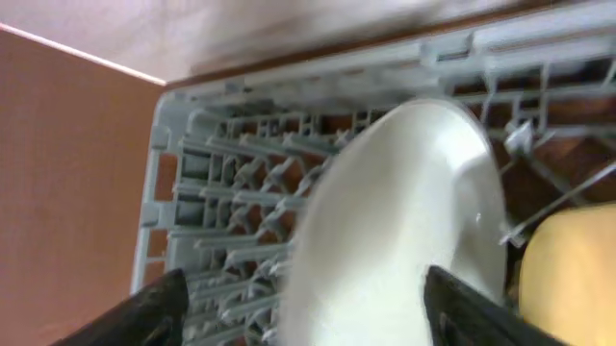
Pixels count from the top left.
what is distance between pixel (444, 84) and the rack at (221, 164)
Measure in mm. 293
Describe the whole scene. A grey rack with a grid of bars sits on a brown surface, with a smooth whitish object in it and part of a yellow object at the right. Two dark, blurry gripper tips show along the bottom edge. A pale surface runs across the top of the view.
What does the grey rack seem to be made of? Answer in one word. Plastic
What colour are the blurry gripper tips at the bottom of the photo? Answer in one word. Black
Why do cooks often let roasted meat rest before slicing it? Resting helps the meat keep more of its juices when it is cut.
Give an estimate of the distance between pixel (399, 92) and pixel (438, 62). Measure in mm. 52
